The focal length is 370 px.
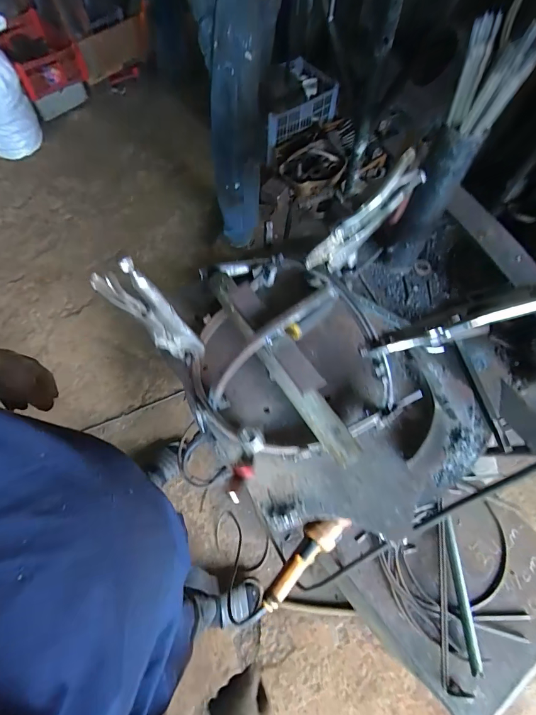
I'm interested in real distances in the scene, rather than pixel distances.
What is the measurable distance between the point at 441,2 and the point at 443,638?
178.2 centimetres

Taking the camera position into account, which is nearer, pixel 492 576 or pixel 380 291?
pixel 380 291

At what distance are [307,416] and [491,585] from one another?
527 millimetres

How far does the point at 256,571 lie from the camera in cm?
106.1

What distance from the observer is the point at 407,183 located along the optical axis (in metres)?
0.429

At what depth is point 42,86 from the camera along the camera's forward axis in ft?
5.761

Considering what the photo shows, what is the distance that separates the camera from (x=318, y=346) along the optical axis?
1.625ft

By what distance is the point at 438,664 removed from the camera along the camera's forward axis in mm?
582

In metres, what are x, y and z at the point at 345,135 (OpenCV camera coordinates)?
(0.367, -1.053, 1.786)

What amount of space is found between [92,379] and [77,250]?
560mm

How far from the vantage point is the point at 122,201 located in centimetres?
182.0

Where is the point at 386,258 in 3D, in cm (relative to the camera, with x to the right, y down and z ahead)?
(18.6, -15.4, 58.6)

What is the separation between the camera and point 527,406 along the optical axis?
0.517 meters

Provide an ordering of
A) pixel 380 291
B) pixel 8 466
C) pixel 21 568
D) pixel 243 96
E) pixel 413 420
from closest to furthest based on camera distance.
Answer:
pixel 21 568
pixel 8 466
pixel 413 420
pixel 380 291
pixel 243 96

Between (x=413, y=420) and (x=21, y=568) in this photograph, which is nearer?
(x=21, y=568)

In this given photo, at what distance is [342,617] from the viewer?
40.72 inches

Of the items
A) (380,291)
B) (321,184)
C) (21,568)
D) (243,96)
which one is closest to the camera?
(21,568)

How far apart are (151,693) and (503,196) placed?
0.796 meters

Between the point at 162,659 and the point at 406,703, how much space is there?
3.158 ft

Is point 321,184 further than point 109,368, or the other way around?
point 321,184

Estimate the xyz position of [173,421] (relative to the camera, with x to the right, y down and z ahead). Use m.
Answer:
(-0.333, 0.226, 1.282)

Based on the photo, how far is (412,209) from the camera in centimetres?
50.6

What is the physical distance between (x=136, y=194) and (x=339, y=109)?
109.3 cm
